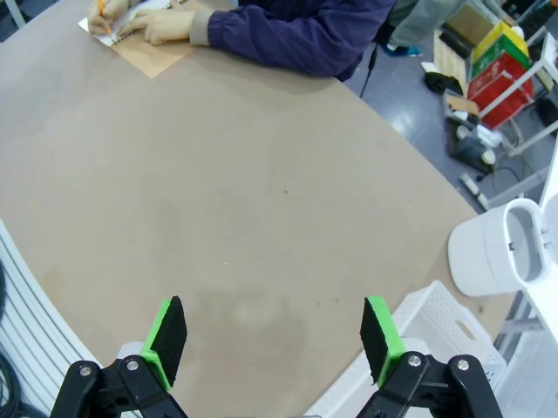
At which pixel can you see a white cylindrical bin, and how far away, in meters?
(501, 248), 0.355 meters

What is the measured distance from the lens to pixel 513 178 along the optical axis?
5.764 feet

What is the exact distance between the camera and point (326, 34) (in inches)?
17.73

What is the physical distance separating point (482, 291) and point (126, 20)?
2.700 feet

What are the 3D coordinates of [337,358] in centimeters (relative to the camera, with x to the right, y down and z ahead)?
(8.2, 19.6, 40.6)

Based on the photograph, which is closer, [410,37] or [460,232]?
[460,232]

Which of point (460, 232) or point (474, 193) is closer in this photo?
point (460, 232)

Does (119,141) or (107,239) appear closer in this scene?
(107,239)

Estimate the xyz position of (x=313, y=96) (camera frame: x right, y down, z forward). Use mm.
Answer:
(59, -209, 519)

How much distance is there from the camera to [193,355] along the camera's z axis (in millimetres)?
376

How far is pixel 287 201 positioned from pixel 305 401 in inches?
11.26

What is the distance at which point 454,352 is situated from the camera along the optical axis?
43.3 cm

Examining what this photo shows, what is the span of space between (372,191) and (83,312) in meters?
0.467

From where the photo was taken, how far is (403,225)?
0.479m

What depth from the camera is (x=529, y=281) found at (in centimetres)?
37.8

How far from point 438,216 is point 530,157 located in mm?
2218

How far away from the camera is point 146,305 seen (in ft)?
1.257

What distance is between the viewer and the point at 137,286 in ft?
1.272
